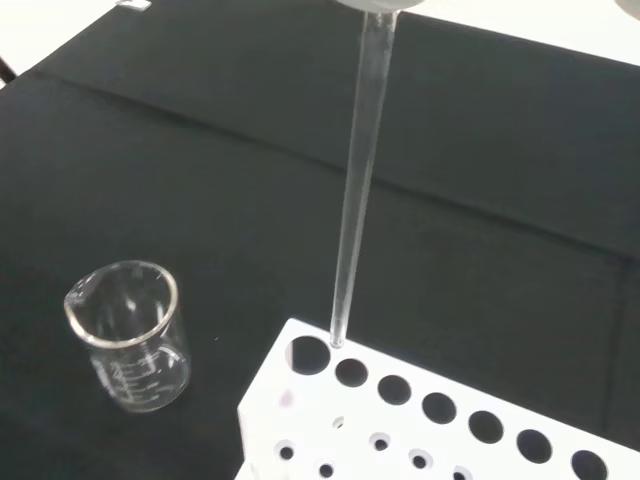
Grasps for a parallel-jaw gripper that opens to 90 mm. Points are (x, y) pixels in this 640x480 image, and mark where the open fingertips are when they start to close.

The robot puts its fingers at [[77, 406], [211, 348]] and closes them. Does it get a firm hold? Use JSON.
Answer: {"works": false, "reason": "slips"}

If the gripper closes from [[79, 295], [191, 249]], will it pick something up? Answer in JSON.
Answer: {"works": false, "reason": "slips"}

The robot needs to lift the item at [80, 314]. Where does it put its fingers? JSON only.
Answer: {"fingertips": [[64, 349], [193, 301]]}

